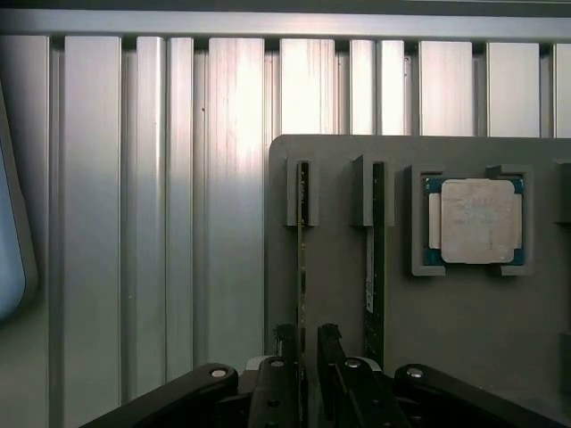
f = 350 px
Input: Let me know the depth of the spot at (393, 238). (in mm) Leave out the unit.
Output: 189
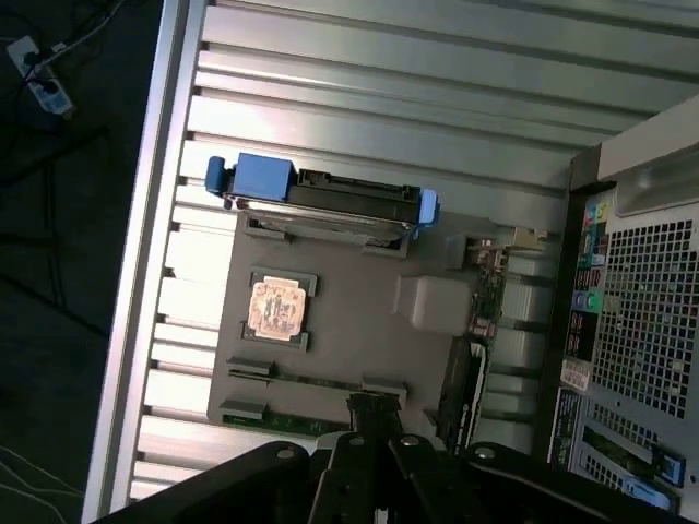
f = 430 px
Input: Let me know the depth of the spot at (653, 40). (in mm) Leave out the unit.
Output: 371
